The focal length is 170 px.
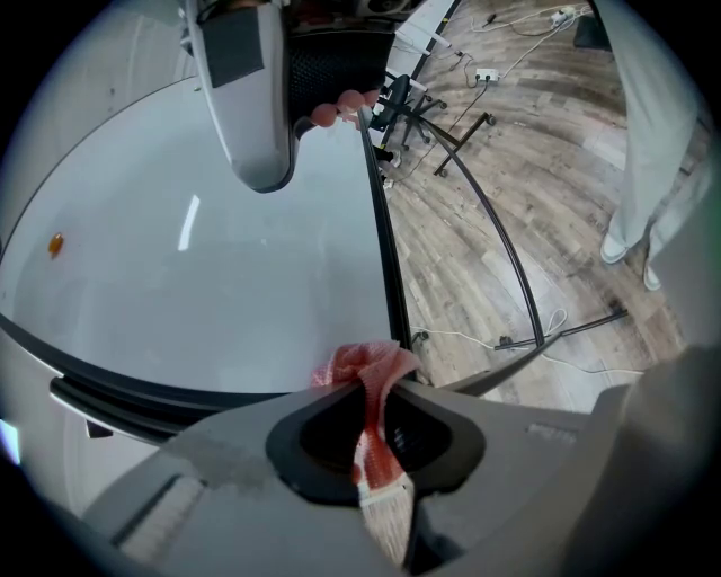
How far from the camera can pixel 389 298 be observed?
145mm

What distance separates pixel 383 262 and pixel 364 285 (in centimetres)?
3.3

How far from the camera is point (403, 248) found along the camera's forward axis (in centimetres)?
168.6

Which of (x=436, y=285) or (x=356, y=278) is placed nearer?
(x=356, y=278)

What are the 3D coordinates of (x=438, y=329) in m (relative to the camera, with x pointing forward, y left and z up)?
(1.151, -0.547, -0.269)

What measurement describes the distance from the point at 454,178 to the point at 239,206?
158.6 cm

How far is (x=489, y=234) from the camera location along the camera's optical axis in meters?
0.876

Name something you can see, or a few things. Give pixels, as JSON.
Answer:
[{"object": "red cloth", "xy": [367, 367]}]

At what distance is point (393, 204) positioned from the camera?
197.0 centimetres

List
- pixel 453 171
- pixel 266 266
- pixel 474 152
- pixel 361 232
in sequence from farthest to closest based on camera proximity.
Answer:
1. pixel 453 171
2. pixel 474 152
3. pixel 361 232
4. pixel 266 266

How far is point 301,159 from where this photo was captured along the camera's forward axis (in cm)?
17.8

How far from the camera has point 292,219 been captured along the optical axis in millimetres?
141

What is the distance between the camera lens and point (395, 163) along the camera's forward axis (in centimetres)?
207.5

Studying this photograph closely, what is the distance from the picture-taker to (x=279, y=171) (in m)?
0.056

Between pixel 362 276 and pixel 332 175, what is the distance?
0.469ft

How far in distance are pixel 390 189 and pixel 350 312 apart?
2475mm

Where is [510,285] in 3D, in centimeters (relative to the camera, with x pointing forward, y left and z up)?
(74.1, -79.1, 3.6)

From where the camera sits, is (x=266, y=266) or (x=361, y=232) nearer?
(x=266, y=266)
